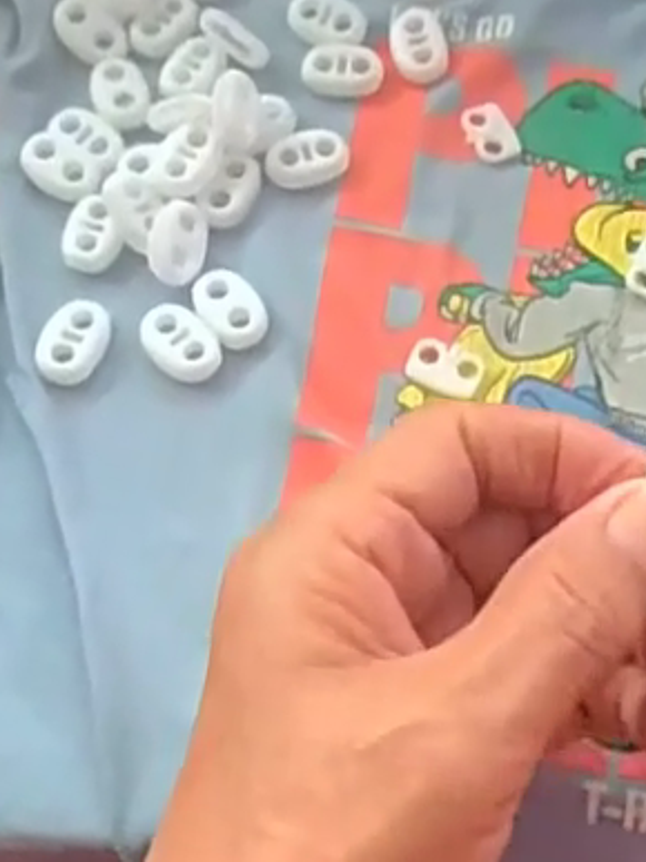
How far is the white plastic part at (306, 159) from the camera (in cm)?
33.1
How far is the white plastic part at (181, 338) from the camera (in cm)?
30.8
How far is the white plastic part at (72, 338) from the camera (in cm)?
30.7
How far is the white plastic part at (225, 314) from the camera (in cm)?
31.2
